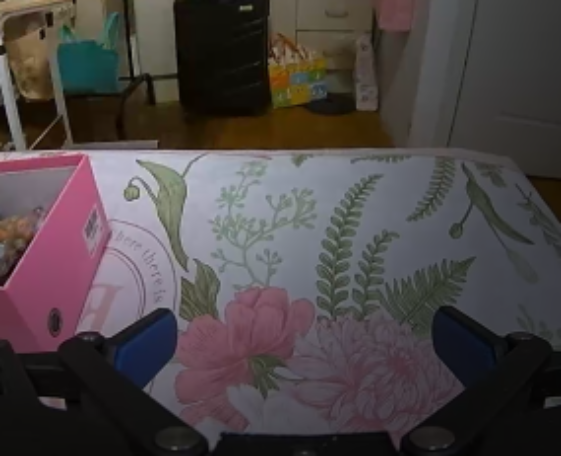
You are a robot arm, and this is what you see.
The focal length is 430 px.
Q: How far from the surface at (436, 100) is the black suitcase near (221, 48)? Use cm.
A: around 82.2 cm
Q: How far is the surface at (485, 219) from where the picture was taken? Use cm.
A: around 49.8 cm
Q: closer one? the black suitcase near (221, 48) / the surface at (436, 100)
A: the surface at (436, 100)
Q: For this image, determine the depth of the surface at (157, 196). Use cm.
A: around 54.4 cm
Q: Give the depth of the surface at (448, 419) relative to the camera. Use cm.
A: around 6.0 cm
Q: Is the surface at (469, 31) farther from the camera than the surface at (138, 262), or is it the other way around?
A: the surface at (469, 31)
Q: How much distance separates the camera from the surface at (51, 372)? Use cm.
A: around 7.5 cm
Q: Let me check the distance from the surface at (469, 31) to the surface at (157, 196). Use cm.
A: around 112.0 cm
